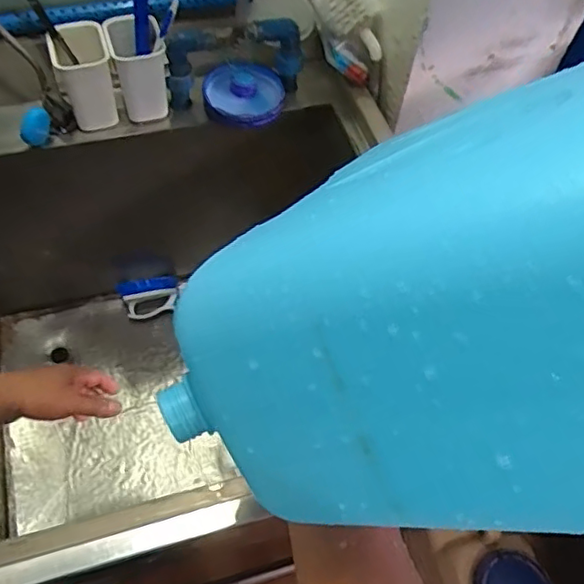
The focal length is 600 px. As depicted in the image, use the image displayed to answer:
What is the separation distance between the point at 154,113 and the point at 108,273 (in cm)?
33.1

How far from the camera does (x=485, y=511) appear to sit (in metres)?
0.26

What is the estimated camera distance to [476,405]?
0.23 metres

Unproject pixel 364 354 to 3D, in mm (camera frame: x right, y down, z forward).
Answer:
(30, 26, 251)

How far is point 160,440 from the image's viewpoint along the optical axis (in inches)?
40.30

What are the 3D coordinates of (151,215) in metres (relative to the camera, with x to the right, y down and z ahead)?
(-0.236, -0.128, 1.007)

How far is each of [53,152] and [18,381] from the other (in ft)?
1.32

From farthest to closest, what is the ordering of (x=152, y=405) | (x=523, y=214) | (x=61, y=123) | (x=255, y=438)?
(x=152, y=405) > (x=61, y=123) > (x=255, y=438) > (x=523, y=214)

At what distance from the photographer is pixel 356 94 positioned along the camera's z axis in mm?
909

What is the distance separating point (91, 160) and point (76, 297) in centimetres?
34.8

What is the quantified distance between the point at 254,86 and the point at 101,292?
0.50 meters

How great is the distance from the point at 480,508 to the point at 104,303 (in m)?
1.02

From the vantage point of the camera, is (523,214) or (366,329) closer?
(523,214)

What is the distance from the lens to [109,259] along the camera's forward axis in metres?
1.06

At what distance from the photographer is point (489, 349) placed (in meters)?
0.22

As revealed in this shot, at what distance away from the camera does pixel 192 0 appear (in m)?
0.88

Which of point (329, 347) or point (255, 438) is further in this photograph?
point (255, 438)

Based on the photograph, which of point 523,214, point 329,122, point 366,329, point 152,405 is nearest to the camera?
point 523,214

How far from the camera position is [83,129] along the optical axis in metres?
0.84

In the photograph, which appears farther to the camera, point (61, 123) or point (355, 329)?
point (61, 123)

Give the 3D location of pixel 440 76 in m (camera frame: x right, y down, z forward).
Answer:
(0.207, -0.300, 0.845)

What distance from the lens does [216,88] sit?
2.983 feet

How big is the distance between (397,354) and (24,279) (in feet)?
3.13
